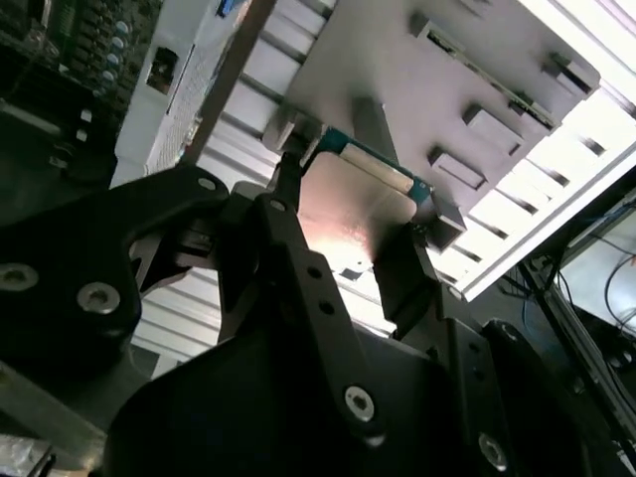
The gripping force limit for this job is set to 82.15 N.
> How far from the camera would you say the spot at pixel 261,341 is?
3 in
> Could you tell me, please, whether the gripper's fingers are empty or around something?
Around a metal-topped piece
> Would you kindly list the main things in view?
I can see black gripper fingers, a metal-topped piece with a green edge, a pale ribbed surface, a grey plate with slots and part of a circuit board.
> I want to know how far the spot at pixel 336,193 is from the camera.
6 in
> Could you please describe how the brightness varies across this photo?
Bright at upper right, dark around the edges
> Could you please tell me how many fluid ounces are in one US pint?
One US pint contains 16 US fluid ounces.
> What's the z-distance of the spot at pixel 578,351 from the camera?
43 in
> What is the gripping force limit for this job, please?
82.15 N
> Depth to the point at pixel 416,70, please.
13 in
